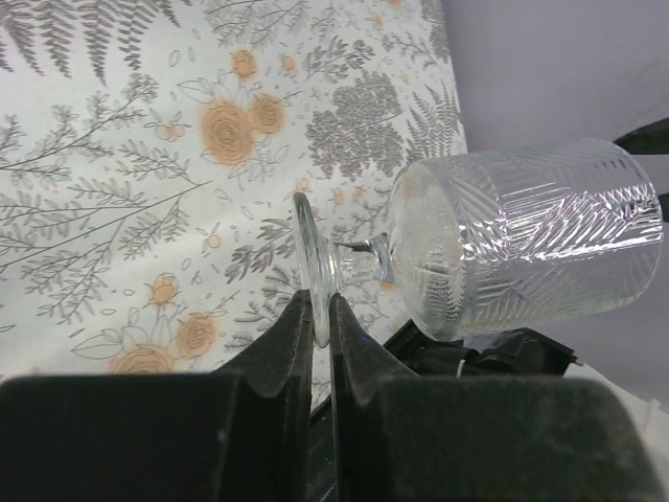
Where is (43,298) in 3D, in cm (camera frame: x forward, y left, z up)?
(21.0, 14.7, -2.3)

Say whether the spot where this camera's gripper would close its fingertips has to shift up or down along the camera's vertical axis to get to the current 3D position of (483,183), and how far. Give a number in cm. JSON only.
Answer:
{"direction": "up", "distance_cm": 4.0}

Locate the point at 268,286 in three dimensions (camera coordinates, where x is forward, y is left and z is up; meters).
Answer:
(0.316, 0.045, -0.024)

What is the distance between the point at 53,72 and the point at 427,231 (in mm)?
213

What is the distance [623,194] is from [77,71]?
0.856 ft

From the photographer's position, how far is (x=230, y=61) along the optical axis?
0.955ft

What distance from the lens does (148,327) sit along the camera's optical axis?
0.820ft

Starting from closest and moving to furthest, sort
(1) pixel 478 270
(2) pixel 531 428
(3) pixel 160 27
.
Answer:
1. (2) pixel 531 428
2. (1) pixel 478 270
3. (3) pixel 160 27

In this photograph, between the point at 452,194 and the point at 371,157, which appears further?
the point at 371,157

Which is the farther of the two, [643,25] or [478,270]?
[643,25]

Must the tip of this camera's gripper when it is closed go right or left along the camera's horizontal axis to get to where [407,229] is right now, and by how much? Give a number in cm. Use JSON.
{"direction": "right", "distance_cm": 2.9}

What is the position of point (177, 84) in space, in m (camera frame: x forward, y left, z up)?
(0.262, 0.096, 0.110)

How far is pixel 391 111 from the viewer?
0.431 m

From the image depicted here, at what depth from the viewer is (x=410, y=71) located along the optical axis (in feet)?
1.504

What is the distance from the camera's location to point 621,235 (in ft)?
0.418

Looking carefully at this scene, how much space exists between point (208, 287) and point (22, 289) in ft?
0.343

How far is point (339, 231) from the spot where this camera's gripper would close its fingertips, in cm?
22.8

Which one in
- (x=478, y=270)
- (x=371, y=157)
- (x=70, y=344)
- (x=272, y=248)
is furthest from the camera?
(x=371, y=157)

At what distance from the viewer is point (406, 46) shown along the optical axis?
17.77 inches

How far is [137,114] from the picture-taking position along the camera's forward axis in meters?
0.245

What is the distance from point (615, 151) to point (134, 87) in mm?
246

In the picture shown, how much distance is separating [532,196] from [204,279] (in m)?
0.213

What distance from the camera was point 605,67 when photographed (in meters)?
0.470

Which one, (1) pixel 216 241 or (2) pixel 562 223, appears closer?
(2) pixel 562 223

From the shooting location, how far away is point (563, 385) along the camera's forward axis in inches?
1.32

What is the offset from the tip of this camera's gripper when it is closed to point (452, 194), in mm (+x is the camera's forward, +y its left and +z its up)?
(-23, -40, 37)
